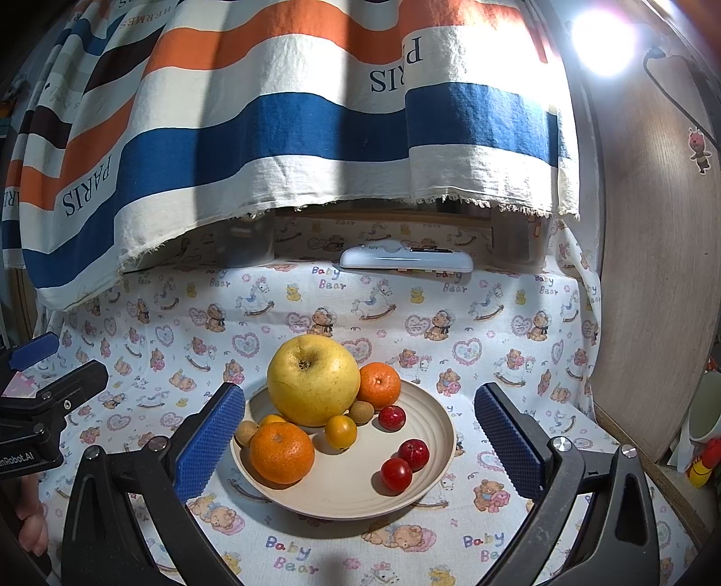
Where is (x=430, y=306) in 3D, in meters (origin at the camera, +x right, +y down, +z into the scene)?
(0.075, 0.003, 0.294)

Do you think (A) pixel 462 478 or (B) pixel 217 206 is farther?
(B) pixel 217 206

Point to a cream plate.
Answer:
(428,469)

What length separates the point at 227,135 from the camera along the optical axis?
8.57 inches

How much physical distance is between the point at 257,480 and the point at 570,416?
36.9cm

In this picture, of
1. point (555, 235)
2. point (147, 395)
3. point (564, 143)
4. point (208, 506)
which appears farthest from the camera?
point (555, 235)

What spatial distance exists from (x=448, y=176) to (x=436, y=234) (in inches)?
7.32

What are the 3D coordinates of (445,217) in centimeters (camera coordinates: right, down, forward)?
(13.6, -13.8, 41.1)

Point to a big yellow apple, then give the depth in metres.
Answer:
(312, 381), 0.216 metres

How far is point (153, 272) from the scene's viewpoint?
295 mm

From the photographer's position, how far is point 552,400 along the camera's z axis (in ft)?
0.960

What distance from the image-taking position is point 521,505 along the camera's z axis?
0.143 meters

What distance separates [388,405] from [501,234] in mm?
246

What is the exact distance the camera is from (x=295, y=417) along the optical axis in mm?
224

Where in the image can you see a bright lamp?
(602,40)

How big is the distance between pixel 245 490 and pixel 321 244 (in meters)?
0.314

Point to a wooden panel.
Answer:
(653, 270)

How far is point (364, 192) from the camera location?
305mm

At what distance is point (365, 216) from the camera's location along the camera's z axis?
0.407 m

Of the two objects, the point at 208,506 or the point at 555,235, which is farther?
the point at 555,235

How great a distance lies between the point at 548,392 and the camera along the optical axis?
0.946 ft
